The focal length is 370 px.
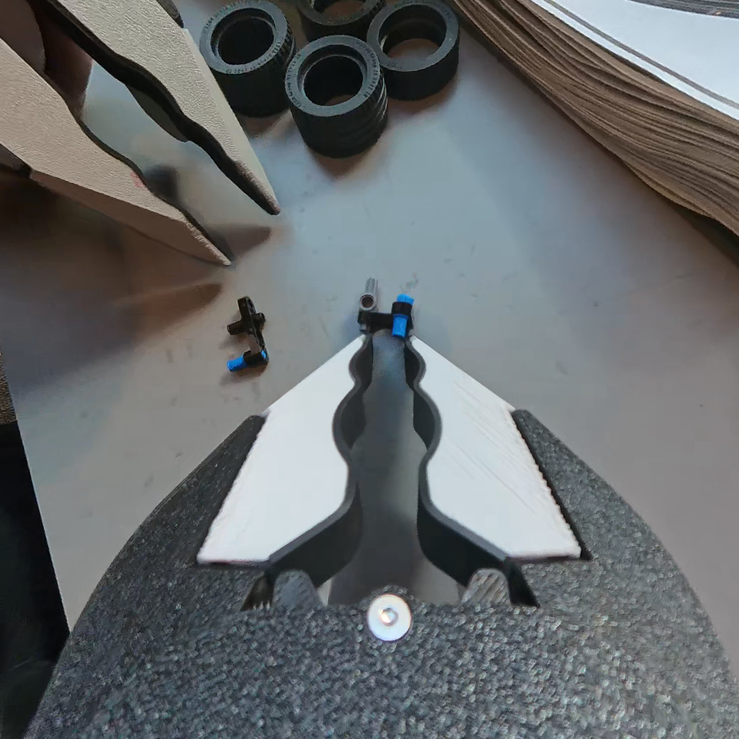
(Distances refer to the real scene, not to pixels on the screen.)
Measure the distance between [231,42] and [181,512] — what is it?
0.217m

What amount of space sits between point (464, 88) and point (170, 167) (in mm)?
148

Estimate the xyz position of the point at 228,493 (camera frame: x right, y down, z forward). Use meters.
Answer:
(-0.027, 0.025, 0.075)

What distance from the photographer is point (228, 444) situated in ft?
0.287

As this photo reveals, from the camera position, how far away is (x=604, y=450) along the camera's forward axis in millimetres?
134

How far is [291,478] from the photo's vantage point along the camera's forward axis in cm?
7.8

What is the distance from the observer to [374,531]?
142 mm

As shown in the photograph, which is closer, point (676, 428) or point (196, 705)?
point (196, 705)

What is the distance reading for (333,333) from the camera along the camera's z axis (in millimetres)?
163

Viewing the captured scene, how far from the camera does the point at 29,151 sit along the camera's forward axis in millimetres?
127

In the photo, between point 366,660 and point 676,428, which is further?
point 676,428

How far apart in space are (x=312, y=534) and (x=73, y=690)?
35 millimetres

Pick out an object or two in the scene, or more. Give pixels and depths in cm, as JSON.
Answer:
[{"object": "small black beam assembly", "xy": [383, 320], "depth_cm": 15.2}, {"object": "open instruction book", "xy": [670, 100], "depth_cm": 12.4}]

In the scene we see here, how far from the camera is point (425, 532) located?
7.5cm

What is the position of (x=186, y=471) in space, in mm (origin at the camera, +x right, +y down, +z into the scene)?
(-76, 43, 161)

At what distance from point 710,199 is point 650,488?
4.27 inches

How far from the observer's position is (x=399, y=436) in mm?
148

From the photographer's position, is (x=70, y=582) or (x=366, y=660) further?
(x=70, y=582)
